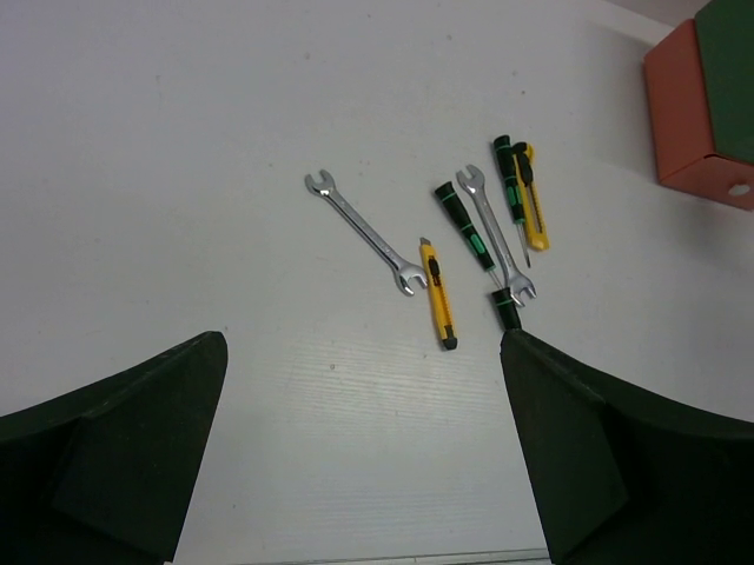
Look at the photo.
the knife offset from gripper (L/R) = 59 millimeters right.
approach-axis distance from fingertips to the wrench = 218 millimeters.
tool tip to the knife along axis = 180 millimeters.
